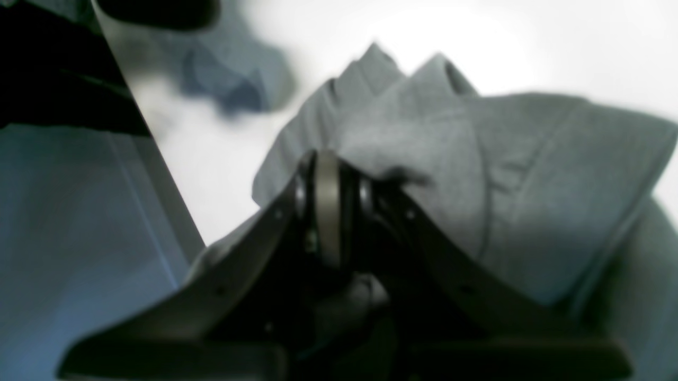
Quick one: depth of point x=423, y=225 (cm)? 8 cm.
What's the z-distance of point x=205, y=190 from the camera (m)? 0.25 m.
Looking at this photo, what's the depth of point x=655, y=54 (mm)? 120 mm.
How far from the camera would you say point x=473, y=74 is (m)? 0.15 m.
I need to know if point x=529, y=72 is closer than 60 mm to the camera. No.
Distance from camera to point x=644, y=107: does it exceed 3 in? Yes.
